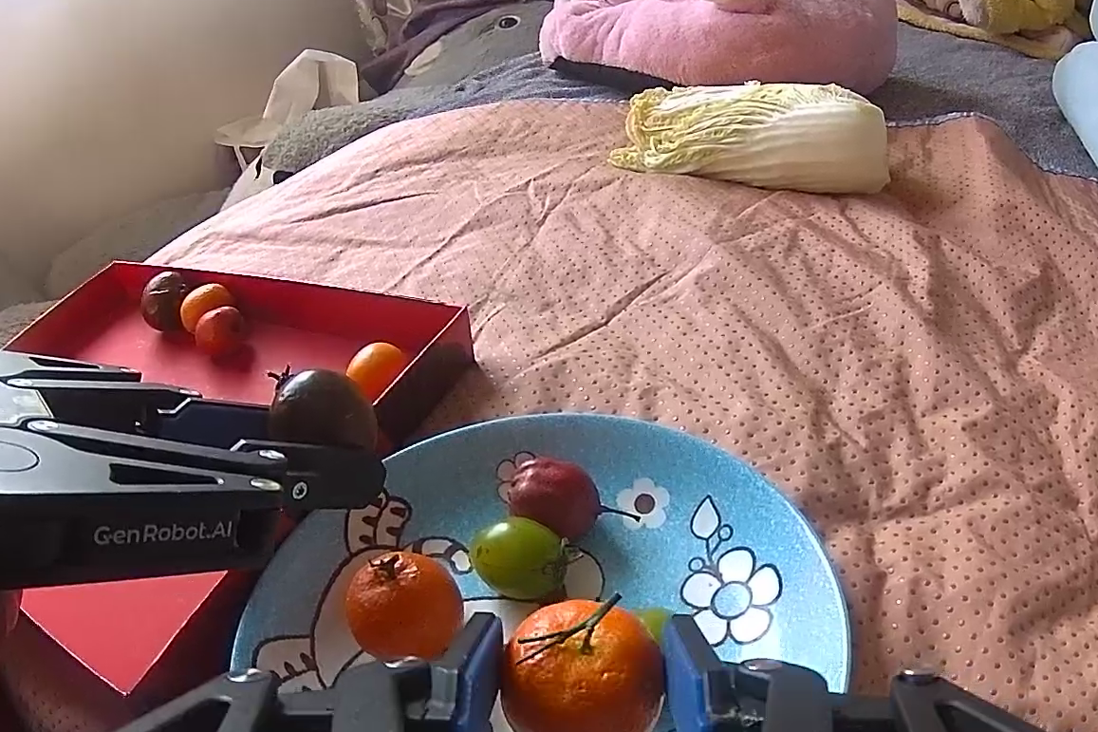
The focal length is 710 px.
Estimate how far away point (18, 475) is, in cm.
10.4
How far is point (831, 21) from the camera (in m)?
0.49
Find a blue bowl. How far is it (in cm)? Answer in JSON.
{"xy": [708, 540], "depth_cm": 26.3}
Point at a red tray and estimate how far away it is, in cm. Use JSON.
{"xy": [176, 639], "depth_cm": 20.7}
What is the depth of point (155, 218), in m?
1.06
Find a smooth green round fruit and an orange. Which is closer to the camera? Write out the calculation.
Smooth green round fruit: at (513, 553), depth ≈ 24.4 cm
Orange: at (582, 694), depth ≈ 12.5 cm
Compare the depths: 12.5 < 24.4
Answer: orange
